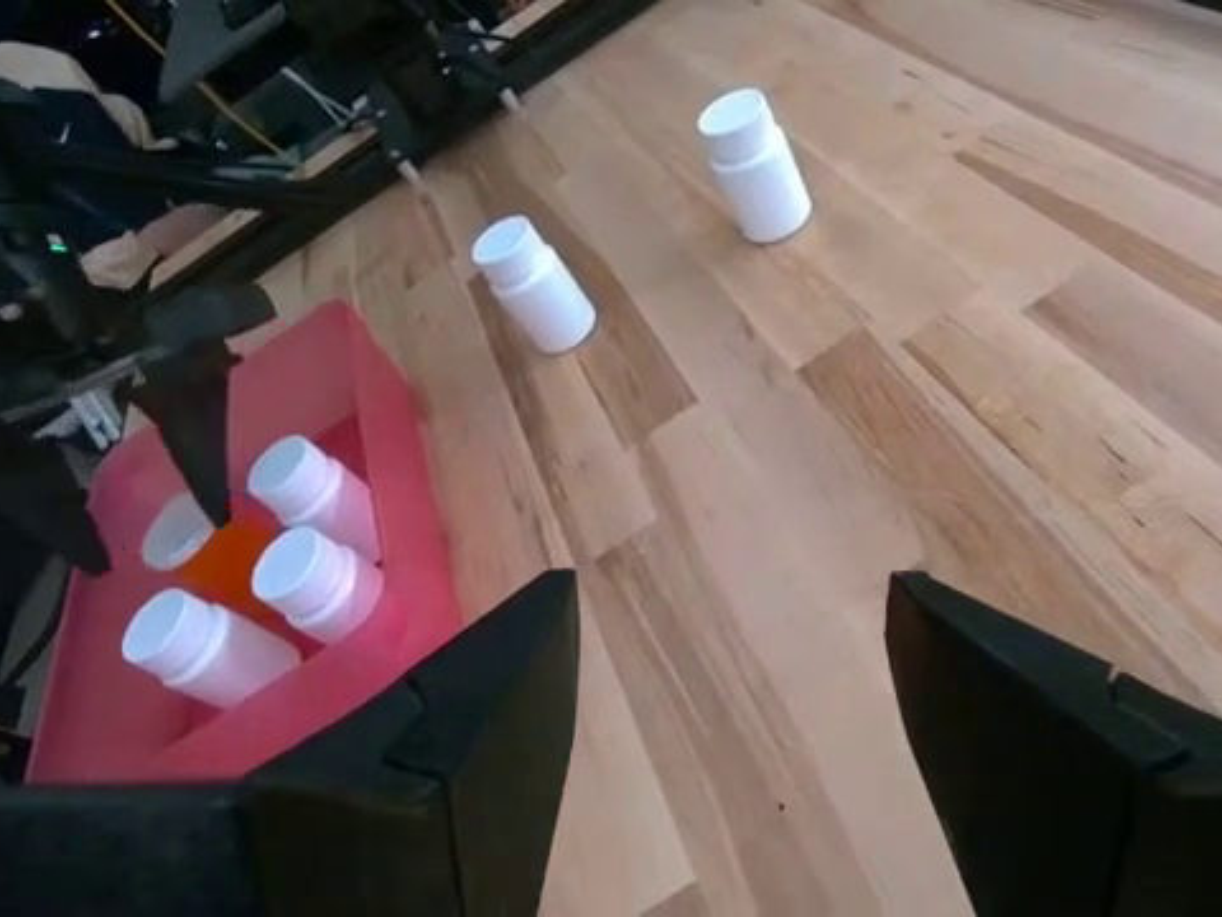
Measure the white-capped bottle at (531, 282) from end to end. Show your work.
True size ≈ 7.6 cm
Edge pixels: (491, 228), (577, 342)
Apparent size = √((577 - 491)² + (342 - 228)²) = 143 px
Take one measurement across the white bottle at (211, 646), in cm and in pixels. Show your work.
True size ≈ 3.9 cm
Edge pixels: (188, 694), (229, 612)
Apparent size = √((229 - 188)² + (694 - 612)²) = 92 px
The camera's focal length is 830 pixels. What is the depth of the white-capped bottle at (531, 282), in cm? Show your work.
Distance from the camera = focal length × true size / apparent size = 830 × 7.6 / 143 = 44.1 cm
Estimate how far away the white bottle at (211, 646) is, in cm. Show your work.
Distance from the camera = focal length × true size / apparent size = 830 × 3.9 / 92 = 35.2 cm
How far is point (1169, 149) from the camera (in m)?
0.366
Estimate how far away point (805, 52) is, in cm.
55.3
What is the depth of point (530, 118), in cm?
68.5
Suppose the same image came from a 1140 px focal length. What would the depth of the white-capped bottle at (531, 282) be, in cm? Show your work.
Distance from the camera = focal length × true size / apparent size = 1140 × 7.6 / 143 = 60.6 cm
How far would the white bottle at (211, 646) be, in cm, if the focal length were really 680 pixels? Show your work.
Distance from the camera = focal length × true size / apparent size = 680 × 3.9 / 92 = 28.8 cm
